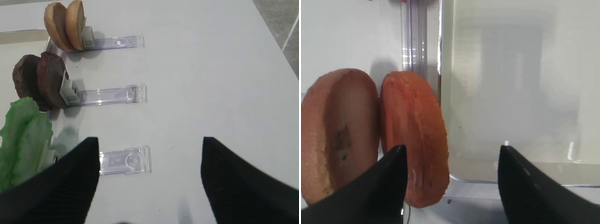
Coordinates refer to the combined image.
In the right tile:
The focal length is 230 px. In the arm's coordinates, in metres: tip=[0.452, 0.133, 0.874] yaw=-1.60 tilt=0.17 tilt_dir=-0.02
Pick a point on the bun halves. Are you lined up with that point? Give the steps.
Bun halves: at (375, 135)
Spot straight below the gripper: (452, 144)
Gap right in the picture ≈ -0.063 m
Gap up in the picture ≈ -0.014 m (as if seen from straight overhead; perspective puts the point's pixel above the landing spot)
Picture right, in the arm's axes = (cos(yaw), sin(yaw)) = (cos(-1.60), sin(-1.60)) = (-0.029, -1.000)
Picture up, in the arm's axes = (-sin(yaw), cos(yaw)) = (1.000, -0.029)
Move = gap right × picture right + gap up × picture up = -0.063 × (-0.029, -1.000) + (-0.014) × (1.000, -0.029) = (-0.012, 0.063) m
Target = tip + move = (0.452, 0.133) + (-0.012, 0.063) = (0.440, 0.196) m
Length of the move = √((-0.012)² + 0.063²) = 0.064 m
Lined up (within 0.02 m)? 0.064 ≥ 0.02, so no
